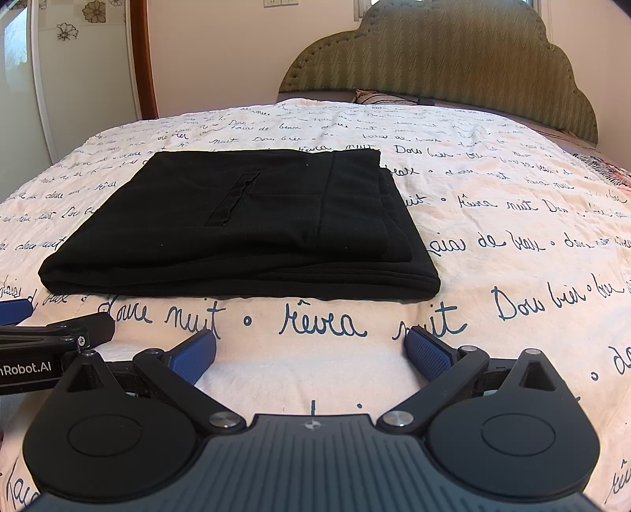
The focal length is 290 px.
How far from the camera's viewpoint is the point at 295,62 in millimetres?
1193

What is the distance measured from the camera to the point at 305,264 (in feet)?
0.555

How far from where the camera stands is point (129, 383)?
73mm

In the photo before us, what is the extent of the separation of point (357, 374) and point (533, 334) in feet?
0.344

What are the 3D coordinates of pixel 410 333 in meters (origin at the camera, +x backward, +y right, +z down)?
(-0.135, 0.047, 0.032)

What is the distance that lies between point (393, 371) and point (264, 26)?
1.606m

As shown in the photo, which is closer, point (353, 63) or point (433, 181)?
point (433, 181)

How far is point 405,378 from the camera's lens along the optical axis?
4.95 inches

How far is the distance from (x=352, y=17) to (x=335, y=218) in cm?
150.6

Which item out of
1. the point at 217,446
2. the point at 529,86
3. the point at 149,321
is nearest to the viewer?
the point at 217,446

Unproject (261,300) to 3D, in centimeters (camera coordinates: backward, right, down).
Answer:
(-16.5, -3.0, 1.9)

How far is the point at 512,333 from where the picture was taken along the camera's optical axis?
13.4cm

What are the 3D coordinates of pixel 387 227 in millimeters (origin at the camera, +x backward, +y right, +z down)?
(-187, 48, -26)

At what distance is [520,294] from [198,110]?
170.0 centimetres

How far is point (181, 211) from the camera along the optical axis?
20.2 centimetres

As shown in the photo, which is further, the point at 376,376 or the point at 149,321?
the point at 149,321

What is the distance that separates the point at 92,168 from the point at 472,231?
1.823ft

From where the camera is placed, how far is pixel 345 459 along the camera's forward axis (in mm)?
46

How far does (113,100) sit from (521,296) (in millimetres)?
1624

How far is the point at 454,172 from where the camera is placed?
306 millimetres

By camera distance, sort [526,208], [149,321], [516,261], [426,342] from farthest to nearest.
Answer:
1. [526,208]
2. [516,261]
3. [149,321]
4. [426,342]

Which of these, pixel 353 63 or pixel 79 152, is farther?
pixel 353 63

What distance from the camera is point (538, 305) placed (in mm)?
145
